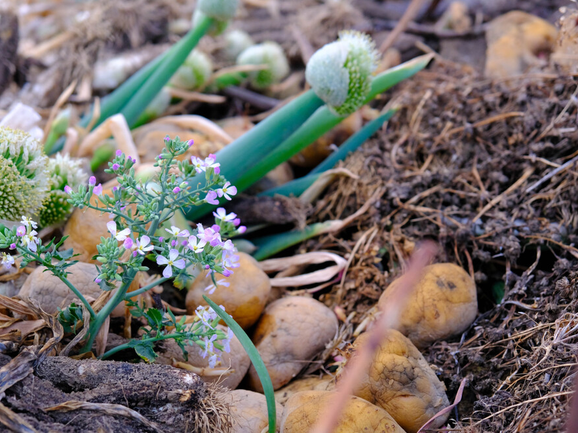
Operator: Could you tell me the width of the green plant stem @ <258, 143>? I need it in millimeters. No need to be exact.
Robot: 21 millimetres
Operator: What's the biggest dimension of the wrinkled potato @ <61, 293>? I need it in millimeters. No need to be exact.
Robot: 67 millimetres
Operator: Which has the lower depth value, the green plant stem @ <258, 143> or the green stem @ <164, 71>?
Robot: The green plant stem
